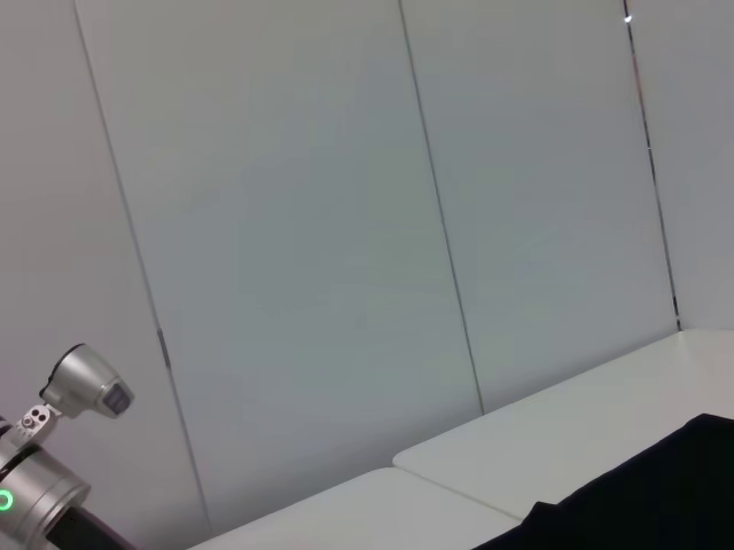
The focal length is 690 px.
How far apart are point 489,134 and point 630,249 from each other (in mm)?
310

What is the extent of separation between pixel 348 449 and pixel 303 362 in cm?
13.2

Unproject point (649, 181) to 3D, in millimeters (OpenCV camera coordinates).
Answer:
(436, -153, 1107)

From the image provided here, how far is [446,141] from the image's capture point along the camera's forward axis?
95.3 centimetres

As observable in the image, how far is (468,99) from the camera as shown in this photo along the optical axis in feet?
3.167

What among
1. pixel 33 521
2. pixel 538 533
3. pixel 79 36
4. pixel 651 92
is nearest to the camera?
pixel 33 521

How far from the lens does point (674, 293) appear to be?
1.138 m

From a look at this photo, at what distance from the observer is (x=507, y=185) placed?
3.274 ft

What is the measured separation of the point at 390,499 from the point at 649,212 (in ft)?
2.124

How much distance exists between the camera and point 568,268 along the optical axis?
1049 millimetres

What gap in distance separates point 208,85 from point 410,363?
0.436 m

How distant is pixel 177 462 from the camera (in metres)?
0.814

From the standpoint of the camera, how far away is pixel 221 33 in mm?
821

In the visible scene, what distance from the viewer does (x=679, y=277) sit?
112.3 cm

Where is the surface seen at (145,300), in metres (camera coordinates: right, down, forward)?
(-0.260, 0.026, 0.793)

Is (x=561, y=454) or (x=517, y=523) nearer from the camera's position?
(x=517, y=523)

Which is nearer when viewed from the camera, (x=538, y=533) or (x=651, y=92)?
(x=538, y=533)

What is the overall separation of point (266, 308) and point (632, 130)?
0.641 m

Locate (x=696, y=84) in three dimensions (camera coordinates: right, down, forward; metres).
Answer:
(0.468, -0.281, 1.017)

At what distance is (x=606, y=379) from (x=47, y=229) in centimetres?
74.4

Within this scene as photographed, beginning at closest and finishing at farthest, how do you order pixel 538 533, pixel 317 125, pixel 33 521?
pixel 33 521 < pixel 538 533 < pixel 317 125

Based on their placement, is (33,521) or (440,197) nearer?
(33,521)

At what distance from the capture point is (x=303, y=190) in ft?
2.846
